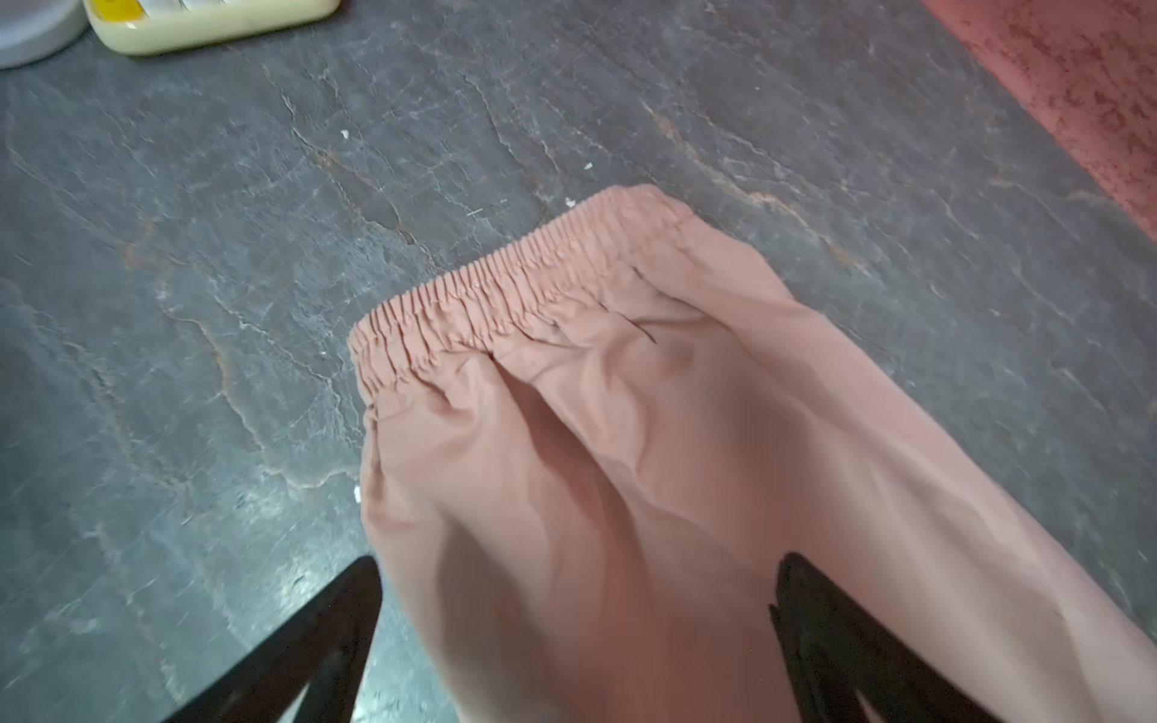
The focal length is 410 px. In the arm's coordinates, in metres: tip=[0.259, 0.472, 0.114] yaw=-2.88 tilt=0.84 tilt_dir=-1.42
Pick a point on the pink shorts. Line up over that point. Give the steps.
Pink shorts: at (628, 428)
Spot straight below the gripper: (540, 550)
Error right in the picture ≈ 0.030 m
Error up in the picture ≈ 0.043 m
Picture right, in the arm's axes = (cos(yaw), sin(yaw)) = (cos(-2.88), sin(-2.88)) = (-0.966, -0.259)
Picture up, in the arm's axes = (-sin(yaw), cos(yaw)) = (0.259, -0.966)
Move = error right × picture right + error up × picture up = 0.030 × (-0.966, -0.259) + 0.043 × (0.259, -0.966) = (-0.018, -0.049) m
New position = tip + move = (0.259, 0.472) + (-0.018, -0.049) = (0.241, 0.423) m
Length of the move = √((-0.018)² + (-0.049)²) = 0.052 m
Lined up already (within 0.02 m)? 0.052 ≥ 0.02, so no
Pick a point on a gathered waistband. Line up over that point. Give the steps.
Gathered waistband: at (464, 307)
Spot straight below the gripper: (540, 550)
Error right in the picture ≈ -0.034 m
Error up in the picture ≈ 0.084 m
Picture right, in the arm's axes = (cos(yaw), sin(yaw)) = (cos(-2.88), sin(-2.88)) = (-0.966, -0.259)
Picture up, in the arm's axes = (-sin(yaw), cos(yaw)) = (0.259, -0.966)
Move = error right × picture right + error up × picture up = -0.034 × (-0.966, -0.259) + 0.084 × (0.259, -0.966) = (0.055, -0.072) m
New position = tip + move = (0.259, 0.472) + (0.055, -0.072) = (0.314, 0.400) m
Length of the move = √(0.055² + (-0.072)²) = 0.091 m
Lined up already (within 0.02 m)? 0.091 ≥ 0.02, so no
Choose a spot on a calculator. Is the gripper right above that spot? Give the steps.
Calculator: at (138, 26)
Spot straight below the gripper: (540, 550)
Error right in the picture ≈ -0.220 m
Error up in the picture ≈ 0.244 m
Picture right, in the arm's axes = (cos(yaw), sin(yaw)) = (cos(-2.88), sin(-2.88)) = (-0.966, -0.259)
Picture up, in the arm's axes = (-sin(yaw), cos(yaw)) = (0.259, -0.966)
Move = error right × picture right + error up × picture up = -0.220 × (-0.966, -0.259) + 0.244 × (0.259, -0.966) = (0.276, -0.179) m
New position = tip + move = (0.259, 0.472) + (0.276, -0.179) = (0.535, 0.293) m
Length of the move = √(0.276² + (-0.179)²) = 0.329 m
Lined up (within 0.02 m)? 0.329 ≥ 0.02, so no
